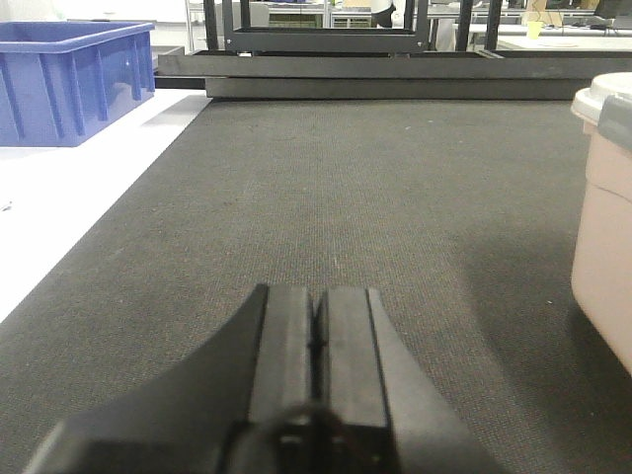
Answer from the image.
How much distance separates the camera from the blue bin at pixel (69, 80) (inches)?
30.5 inches

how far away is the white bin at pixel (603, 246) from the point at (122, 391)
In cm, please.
28.8 centimeters

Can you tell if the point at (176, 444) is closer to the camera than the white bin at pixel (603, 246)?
yes

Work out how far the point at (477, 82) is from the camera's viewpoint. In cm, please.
96.1 centimeters

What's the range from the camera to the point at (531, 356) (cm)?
30.1 centimeters

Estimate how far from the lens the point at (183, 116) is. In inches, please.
37.4 inches

